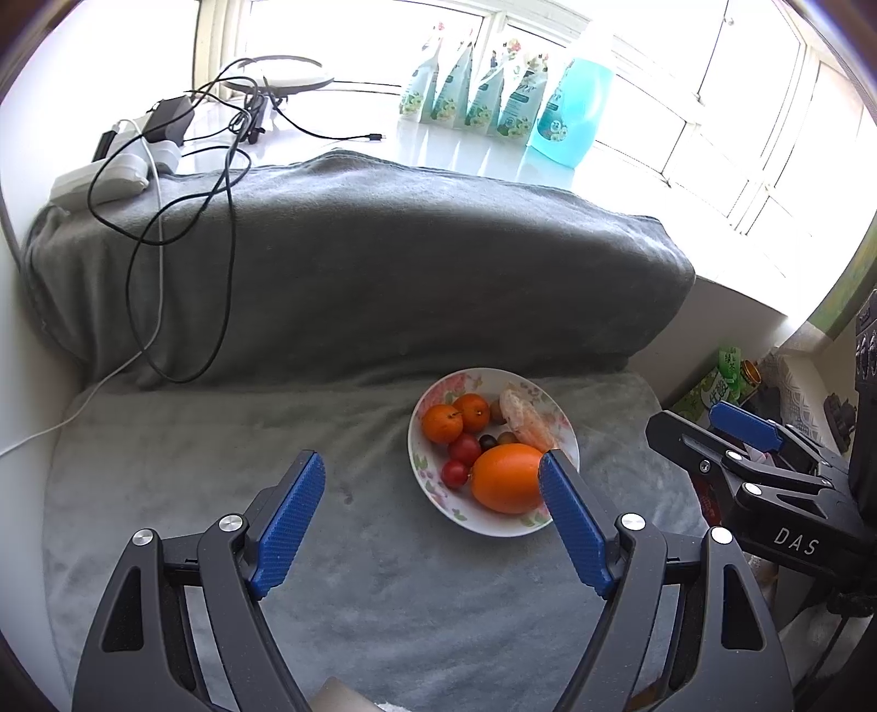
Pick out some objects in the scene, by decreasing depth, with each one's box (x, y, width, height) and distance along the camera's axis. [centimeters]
detergent refill pouch: [497, 55, 51, 88]; 50.0 cm
detergent refill pouch: [464, 40, 56, 95]; 49.9 cm
detergent refill pouch: [430, 41, 42, 87]; 47.5 cm
detergent refill pouch: [399, 25, 44, 97]; 46.8 cm
red tomato: [448, 433, 34, 34]; 30.6 cm
white floral plate: [408, 368, 171, 169]; 30.2 cm
large orange fruit: [421, 404, 42, 40]; 29.7 cm
red tomato: [441, 460, 28, 29]; 28.8 cm
large orange fruit: [470, 443, 72, 71]; 26.5 cm

